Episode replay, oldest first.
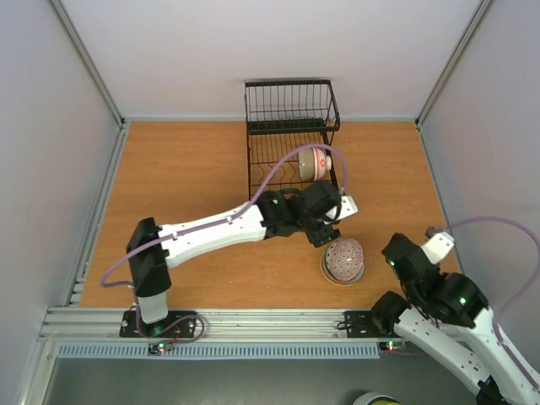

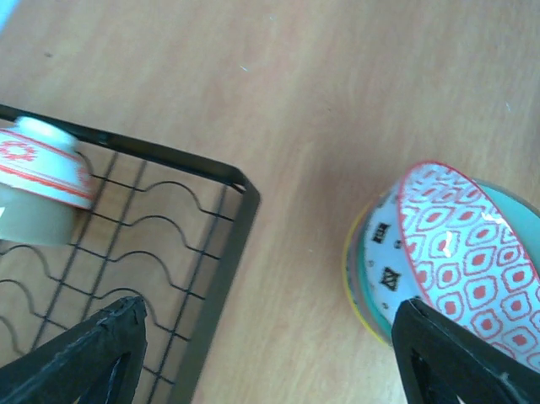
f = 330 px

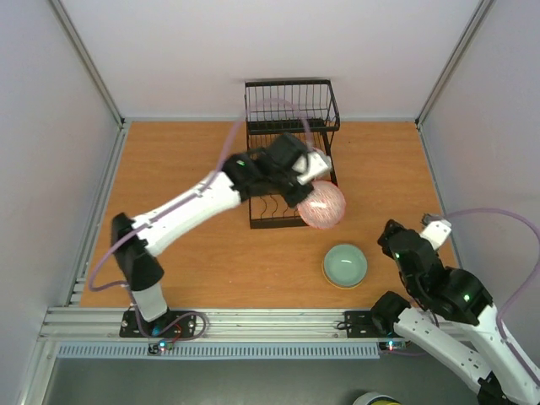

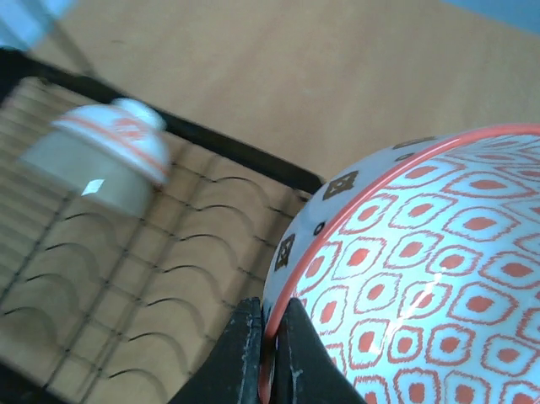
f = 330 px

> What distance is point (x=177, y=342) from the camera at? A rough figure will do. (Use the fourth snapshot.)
329 mm
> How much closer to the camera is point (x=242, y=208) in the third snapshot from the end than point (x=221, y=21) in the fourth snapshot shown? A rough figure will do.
201 mm
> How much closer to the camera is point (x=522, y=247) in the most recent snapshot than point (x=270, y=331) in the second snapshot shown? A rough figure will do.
162 mm
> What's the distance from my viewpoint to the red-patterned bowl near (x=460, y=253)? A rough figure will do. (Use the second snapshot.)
216 mm
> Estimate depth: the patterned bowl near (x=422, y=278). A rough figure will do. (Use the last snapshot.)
137 mm
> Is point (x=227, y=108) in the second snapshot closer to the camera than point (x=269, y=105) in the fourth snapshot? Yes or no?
yes
